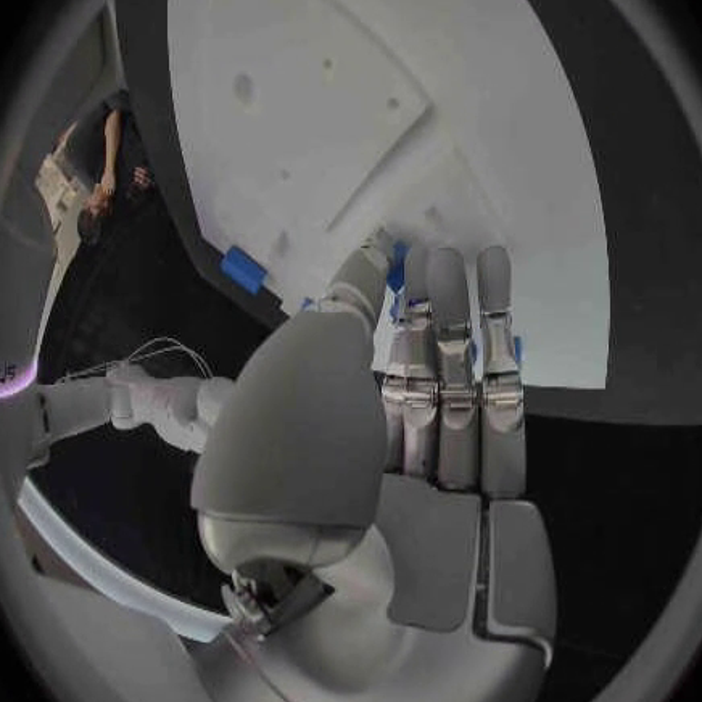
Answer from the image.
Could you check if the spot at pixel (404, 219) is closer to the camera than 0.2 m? Yep
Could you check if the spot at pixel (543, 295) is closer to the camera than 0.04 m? Nope
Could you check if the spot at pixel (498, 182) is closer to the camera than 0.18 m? Yep
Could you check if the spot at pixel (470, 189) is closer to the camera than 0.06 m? Nope
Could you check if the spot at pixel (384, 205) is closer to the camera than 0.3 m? Yep
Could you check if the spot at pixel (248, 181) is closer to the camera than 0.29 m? Yep
